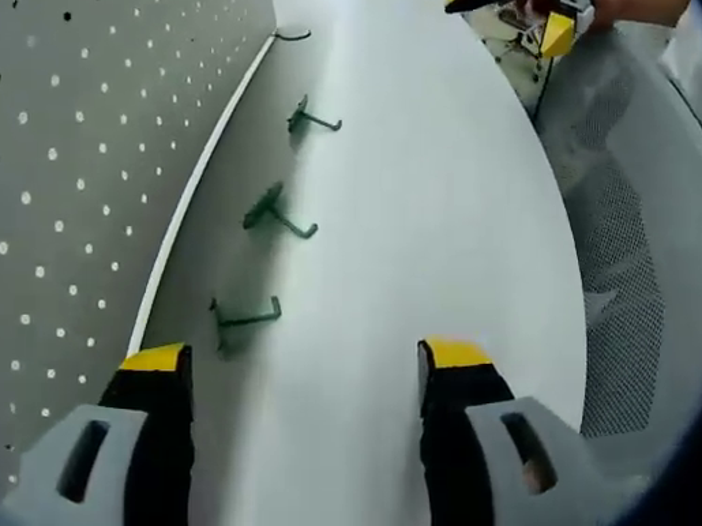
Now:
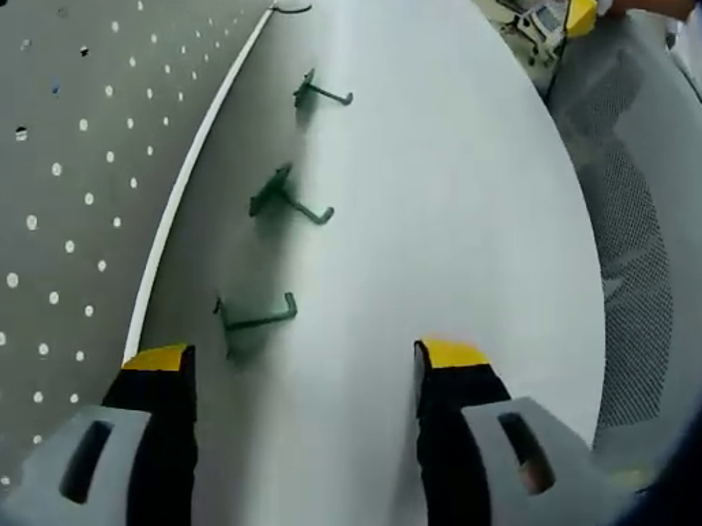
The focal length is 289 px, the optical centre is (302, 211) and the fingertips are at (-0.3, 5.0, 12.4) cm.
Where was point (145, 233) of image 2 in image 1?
[150, 244]
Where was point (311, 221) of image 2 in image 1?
[296, 235]
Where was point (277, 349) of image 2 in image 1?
[263, 345]
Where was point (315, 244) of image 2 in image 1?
[301, 255]
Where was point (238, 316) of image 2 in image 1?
[230, 315]
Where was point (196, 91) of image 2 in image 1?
[200, 119]
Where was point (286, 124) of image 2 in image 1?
[280, 147]
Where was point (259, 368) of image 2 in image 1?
[246, 360]
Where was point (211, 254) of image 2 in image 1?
[209, 262]
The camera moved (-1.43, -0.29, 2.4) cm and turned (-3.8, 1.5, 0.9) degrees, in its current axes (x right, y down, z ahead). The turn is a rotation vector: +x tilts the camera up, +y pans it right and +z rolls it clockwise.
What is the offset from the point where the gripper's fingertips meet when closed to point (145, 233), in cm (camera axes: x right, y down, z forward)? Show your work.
In image 1: (150, 244)
Lens distortion: too large to triangulate
Depth ≈ 16.5 cm
Right of the camera ≈ -10.1 cm
Down from the camera ≈ 1.4 cm
Offset = (right, down, depth) - fingertips = (-10.1, 1.4, 16.5) - (-0.3, 5.0, 12.4) = (-9.8, -3.6, 4.1) cm
Would closing now pinch that exact spot? no
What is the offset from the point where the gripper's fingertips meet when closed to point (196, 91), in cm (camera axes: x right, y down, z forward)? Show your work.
In image 1: (200, 119)
Lens distortion: too large to triangulate
Depth ≈ 20.5 cm
Right of the camera ≈ -8.4 cm
Down from the camera ≈ -9.5 cm
Offset = (right, down, depth) - fingertips = (-8.4, -9.5, 20.5) - (-0.3, 5.0, 12.4) = (-8.1, -14.5, 8.1) cm
Would closing now pinch that exact spot? no
